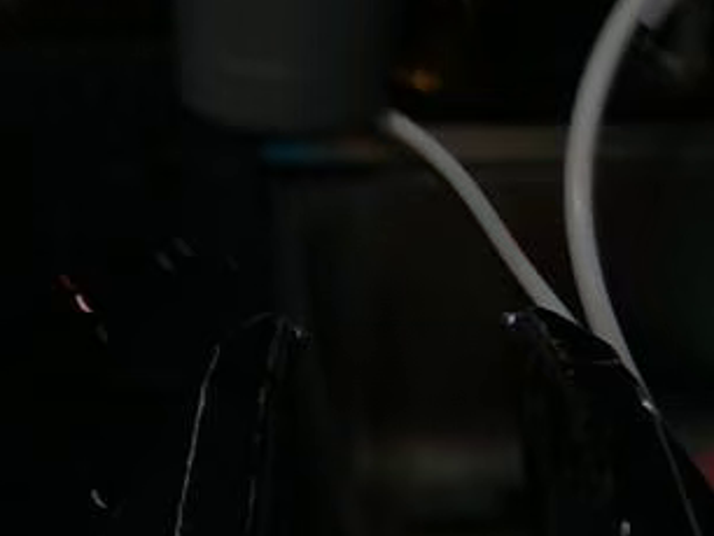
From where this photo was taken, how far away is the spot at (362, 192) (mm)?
461 millimetres

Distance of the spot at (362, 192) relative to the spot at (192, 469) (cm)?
38.8 centimetres

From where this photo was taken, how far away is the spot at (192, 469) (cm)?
7.8 centimetres

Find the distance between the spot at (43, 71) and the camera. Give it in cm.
49.3 centimetres

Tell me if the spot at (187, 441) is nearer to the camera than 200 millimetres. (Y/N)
Y

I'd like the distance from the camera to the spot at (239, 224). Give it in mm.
358 millimetres

